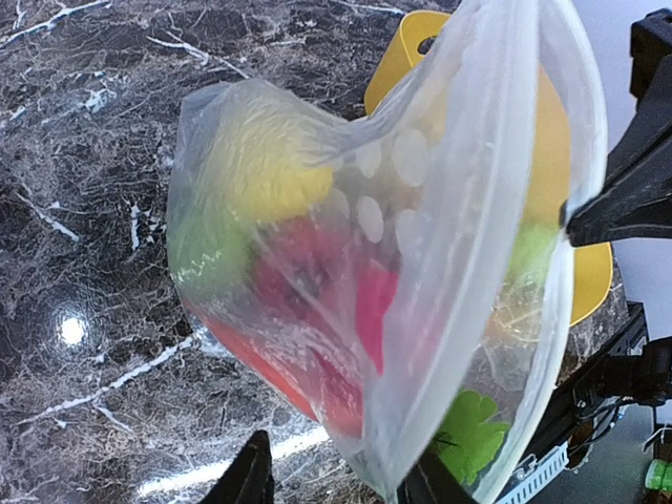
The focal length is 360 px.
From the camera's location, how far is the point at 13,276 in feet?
0.76

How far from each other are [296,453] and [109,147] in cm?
32.0

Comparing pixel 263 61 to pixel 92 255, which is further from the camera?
pixel 263 61

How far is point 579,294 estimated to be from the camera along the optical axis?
0.995 feet

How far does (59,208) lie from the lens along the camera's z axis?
25.5cm

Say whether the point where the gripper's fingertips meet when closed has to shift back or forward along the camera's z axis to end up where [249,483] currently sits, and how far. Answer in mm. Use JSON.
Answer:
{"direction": "back", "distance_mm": 30}

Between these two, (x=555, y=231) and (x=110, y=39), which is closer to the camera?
(x=555, y=231)

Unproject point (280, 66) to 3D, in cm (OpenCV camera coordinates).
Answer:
(-5.0, -20.1, 35.2)

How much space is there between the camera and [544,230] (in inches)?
4.37

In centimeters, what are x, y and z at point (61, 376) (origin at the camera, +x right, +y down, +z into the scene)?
(-22.0, 10.2, 23.0)

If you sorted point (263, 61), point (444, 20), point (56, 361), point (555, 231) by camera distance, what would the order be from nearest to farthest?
point (555, 231), point (56, 361), point (444, 20), point (263, 61)

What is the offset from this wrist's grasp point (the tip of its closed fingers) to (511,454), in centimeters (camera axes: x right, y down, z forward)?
(7.7, 3.2, 3.1)

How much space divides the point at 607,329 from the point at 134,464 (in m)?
0.65

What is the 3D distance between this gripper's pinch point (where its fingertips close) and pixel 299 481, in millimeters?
234

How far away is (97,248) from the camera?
0.26 metres

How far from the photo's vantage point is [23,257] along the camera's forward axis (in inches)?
9.31

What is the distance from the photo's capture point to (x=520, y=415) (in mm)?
124

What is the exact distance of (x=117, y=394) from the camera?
0.799 feet

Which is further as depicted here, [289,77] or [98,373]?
[289,77]

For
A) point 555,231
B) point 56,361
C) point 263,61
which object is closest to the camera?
point 555,231

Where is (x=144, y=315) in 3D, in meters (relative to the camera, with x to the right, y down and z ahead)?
(-0.148, 0.050, 0.265)

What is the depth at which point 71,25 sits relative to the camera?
283 millimetres

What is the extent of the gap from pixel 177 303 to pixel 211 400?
0.275 feet

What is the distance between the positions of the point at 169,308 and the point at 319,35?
1.133 ft

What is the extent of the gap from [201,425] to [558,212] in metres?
0.28

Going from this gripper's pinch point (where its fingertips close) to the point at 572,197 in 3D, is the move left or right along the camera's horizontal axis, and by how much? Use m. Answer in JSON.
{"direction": "right", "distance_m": 0.077}

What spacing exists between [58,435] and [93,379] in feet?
0.21
